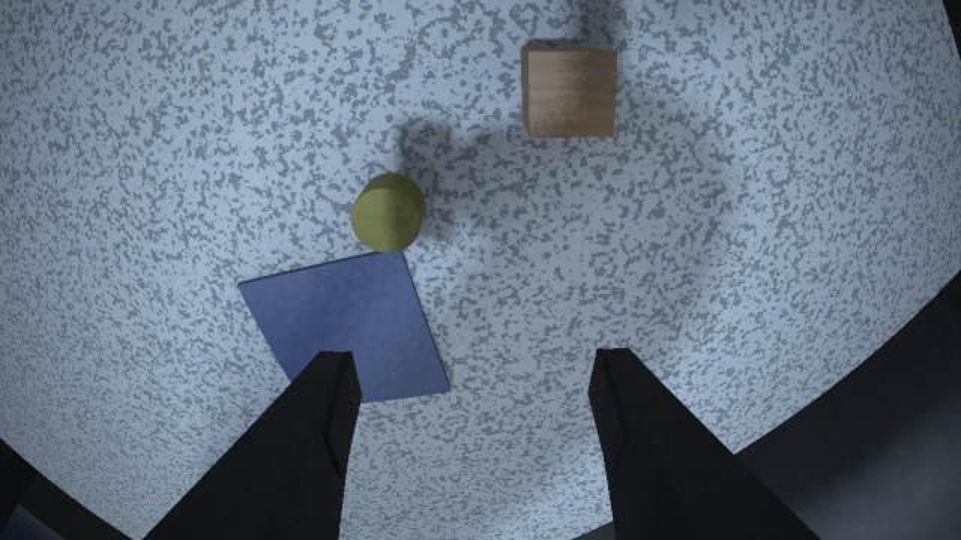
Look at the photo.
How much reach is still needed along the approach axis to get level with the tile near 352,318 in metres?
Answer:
0.121 m
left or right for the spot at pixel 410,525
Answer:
left
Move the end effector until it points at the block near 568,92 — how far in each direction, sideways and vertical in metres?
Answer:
0.035 m to the right, then 0.047 m up
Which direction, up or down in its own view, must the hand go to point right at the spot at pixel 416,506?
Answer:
down
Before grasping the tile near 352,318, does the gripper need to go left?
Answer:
yes
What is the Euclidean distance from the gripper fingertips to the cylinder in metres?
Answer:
0.112 m
